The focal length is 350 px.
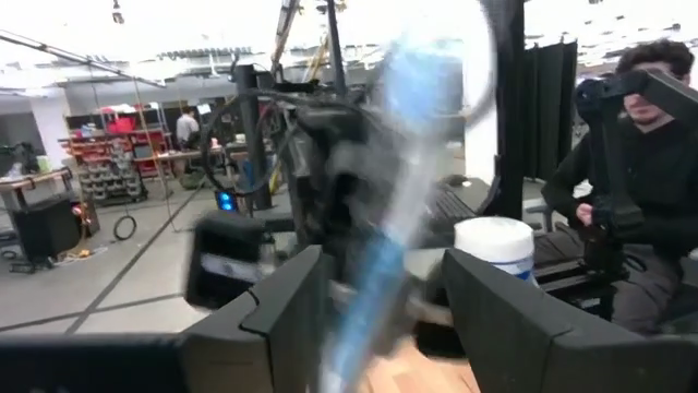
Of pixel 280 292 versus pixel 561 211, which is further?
pixel 561 211

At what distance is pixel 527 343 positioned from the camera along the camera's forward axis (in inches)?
2.55

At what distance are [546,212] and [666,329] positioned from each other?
1.865ft

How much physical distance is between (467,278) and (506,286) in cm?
1.2

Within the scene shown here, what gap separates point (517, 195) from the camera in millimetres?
559

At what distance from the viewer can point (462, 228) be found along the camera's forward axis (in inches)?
20.36

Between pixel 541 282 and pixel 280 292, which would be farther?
pixel 541 282

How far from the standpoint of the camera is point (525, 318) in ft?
0.214

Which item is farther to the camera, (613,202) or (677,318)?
(677,318)

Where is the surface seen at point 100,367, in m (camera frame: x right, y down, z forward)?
(-0.025, 0.017, 0.035)

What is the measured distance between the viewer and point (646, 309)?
0.972m

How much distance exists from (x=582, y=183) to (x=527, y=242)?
120.0 centimetres

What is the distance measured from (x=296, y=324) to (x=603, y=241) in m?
0.788

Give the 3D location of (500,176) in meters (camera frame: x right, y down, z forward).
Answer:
(0.230, -0.037, 0.548)

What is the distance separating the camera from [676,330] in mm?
1072

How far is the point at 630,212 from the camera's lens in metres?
0.650

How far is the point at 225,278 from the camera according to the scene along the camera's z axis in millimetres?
218

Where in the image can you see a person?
(644, 174)
